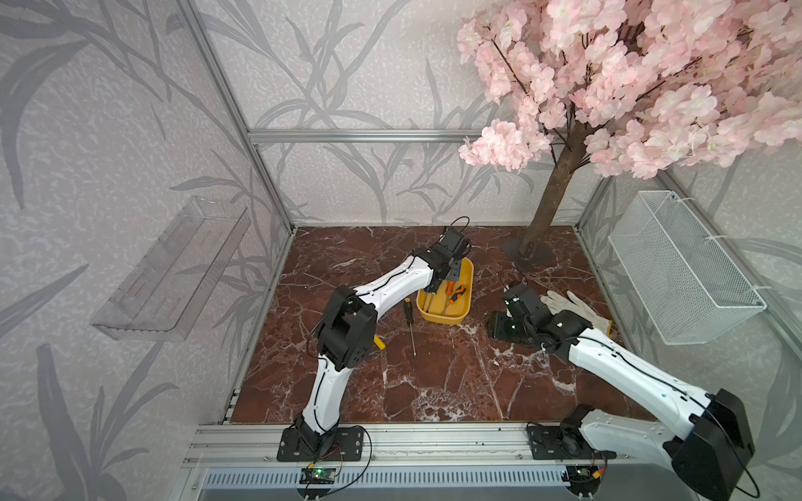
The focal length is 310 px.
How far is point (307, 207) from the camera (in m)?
1.206
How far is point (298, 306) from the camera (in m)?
0.999
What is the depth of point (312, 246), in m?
1.166
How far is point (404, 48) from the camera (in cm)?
80.0
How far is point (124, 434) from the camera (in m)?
0.590
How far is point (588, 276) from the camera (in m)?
1.079
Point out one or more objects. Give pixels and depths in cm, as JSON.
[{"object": "dark metal tree base plate", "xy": [546, 257], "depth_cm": 112.6}, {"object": "right circuit board with wires", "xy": [585, 479], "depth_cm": 72.6}, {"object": "aluminium front rail", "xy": [384, 443], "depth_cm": 76.2}, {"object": "artificial cherry blossom tree", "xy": [646, 89], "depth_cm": 56.5}, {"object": "white cotton work glove", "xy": [554, 303], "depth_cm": 99.8}]
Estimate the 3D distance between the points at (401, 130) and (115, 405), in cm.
92.3
